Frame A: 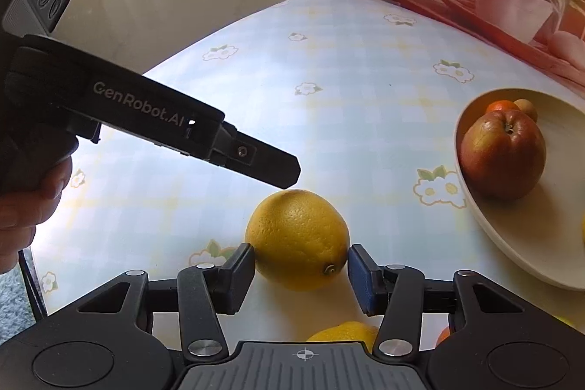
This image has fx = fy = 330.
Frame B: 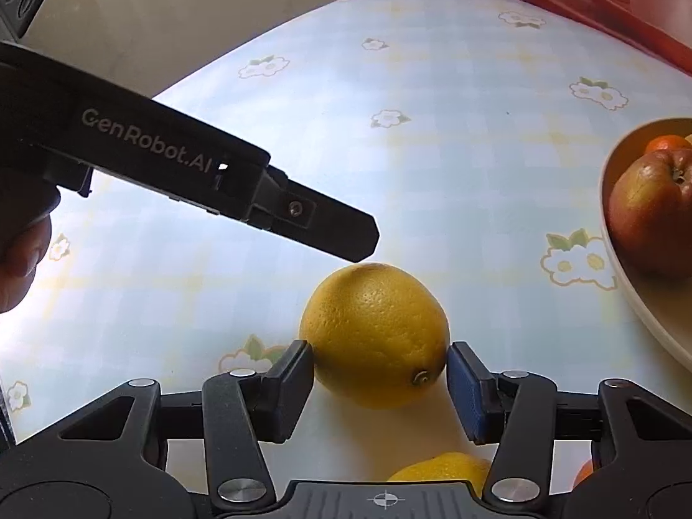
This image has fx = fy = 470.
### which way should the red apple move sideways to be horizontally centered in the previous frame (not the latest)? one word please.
left

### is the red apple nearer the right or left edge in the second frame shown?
right

